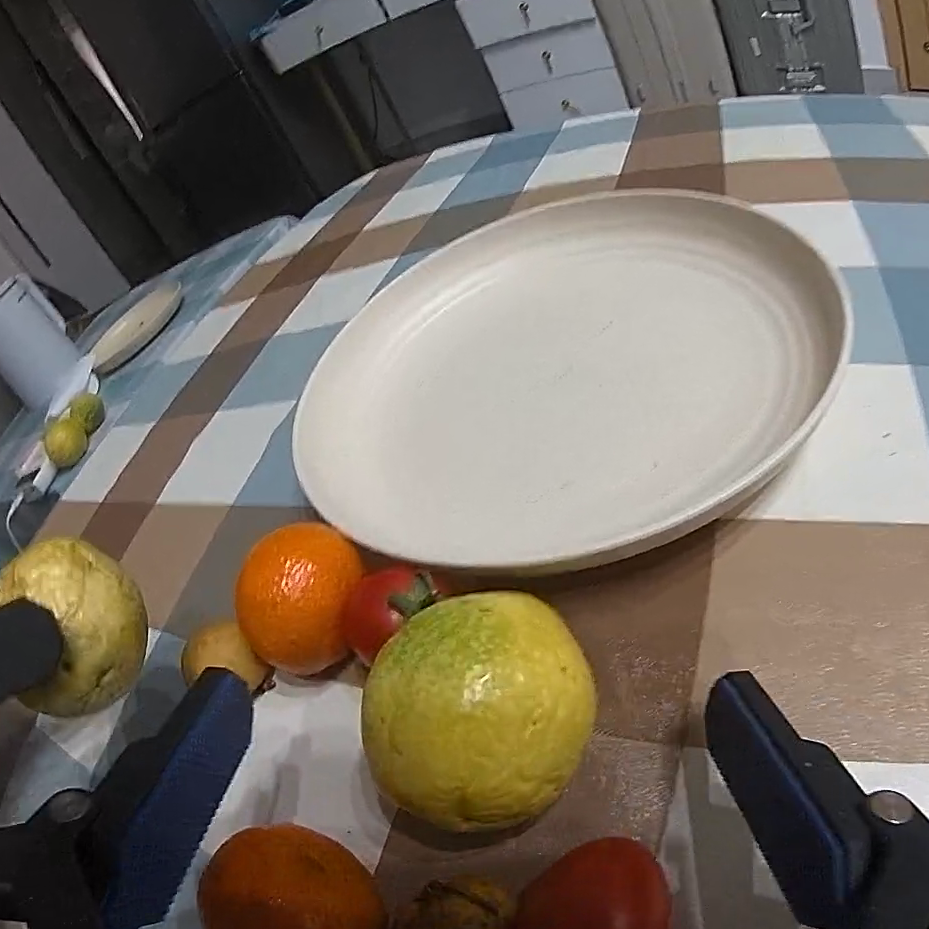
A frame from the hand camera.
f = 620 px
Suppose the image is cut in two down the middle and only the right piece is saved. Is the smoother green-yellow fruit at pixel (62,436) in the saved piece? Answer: no
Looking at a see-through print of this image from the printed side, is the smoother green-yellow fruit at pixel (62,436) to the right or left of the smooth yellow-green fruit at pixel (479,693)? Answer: left
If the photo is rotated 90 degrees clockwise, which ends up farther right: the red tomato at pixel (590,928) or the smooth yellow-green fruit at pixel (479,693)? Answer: the smooth yellow-green fruit
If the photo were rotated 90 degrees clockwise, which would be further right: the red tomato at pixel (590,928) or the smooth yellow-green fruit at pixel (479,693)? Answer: the smooth yellow-green fruit
